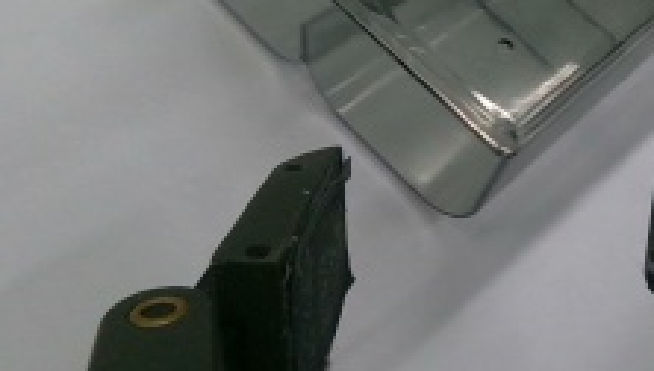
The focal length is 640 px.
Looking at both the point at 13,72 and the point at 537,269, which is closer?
the point at 537,269

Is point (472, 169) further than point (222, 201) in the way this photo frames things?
No

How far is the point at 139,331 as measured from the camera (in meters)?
0.07

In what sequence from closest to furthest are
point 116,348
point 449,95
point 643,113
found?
point 116,348, point 449,95, point 643,113

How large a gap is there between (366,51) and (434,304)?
64 millimetres

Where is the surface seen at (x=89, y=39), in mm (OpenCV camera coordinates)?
(-64, -40, 189)

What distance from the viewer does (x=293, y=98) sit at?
0.18 m

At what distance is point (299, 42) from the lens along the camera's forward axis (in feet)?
0.55

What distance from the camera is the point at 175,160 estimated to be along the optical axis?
6.80 inches

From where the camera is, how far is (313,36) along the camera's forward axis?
0.16m

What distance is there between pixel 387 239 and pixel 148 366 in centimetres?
10.4

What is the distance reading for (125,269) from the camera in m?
0.16

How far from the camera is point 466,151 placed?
0.13 metres

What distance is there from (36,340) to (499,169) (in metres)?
0.11

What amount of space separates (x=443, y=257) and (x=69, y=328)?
0.09 m

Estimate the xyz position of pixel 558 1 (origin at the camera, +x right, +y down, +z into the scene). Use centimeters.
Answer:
(7.4, -5.9, 19.6)

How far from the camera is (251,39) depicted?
0.19m

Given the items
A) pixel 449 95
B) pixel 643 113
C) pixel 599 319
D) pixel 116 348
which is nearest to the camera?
pixel 116 348

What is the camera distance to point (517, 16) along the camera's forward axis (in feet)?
0.63

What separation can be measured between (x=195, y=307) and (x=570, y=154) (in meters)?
0.13

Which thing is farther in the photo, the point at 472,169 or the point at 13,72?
the point at 13,72

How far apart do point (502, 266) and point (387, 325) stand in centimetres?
3.4

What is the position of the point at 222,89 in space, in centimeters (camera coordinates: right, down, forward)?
(-2.7, -2.6, 18.2)
